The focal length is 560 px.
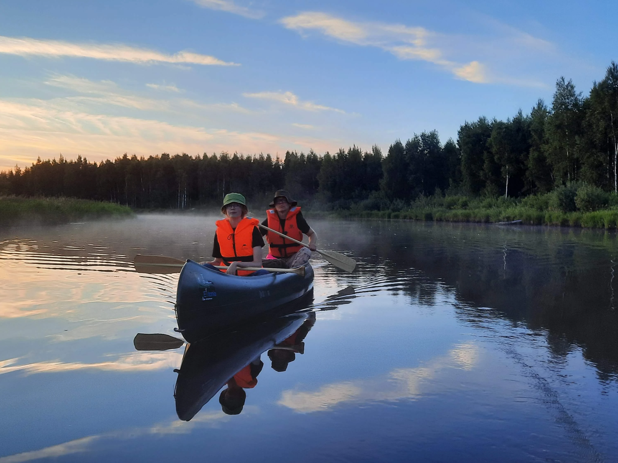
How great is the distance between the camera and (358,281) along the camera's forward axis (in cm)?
1031

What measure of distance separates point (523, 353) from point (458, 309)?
7.52ft

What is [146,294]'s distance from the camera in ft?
27.6

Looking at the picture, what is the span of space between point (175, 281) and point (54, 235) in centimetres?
1362

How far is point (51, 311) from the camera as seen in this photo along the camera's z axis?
6942 millimetres

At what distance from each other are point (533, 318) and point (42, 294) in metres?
6.81

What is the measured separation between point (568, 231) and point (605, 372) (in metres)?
24.7

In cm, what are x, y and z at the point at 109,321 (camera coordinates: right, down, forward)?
(-237, 107, 657)

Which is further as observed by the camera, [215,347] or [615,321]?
[615,321]

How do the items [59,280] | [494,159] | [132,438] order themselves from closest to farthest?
1. [132,438]
2. [59,280]
3. [494,159]

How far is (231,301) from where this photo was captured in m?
6.18

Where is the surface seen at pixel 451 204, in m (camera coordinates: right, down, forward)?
(11.65, -2.26, 46.23)

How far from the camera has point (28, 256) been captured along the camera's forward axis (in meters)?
12.8

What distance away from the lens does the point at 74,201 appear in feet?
123

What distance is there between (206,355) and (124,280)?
4.91 metres

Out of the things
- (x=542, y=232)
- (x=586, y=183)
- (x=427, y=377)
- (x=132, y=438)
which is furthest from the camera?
(x=586, y=183)

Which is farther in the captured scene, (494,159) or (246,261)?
(494,159)

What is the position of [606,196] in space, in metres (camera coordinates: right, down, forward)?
(15.61, -1.87, 29.87)

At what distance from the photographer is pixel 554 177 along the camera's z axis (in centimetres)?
4512

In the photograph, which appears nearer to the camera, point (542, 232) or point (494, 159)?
point (542, 232)

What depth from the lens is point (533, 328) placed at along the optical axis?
654 centimetres

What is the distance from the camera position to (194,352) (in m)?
5.43

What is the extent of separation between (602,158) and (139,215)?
51.6 m
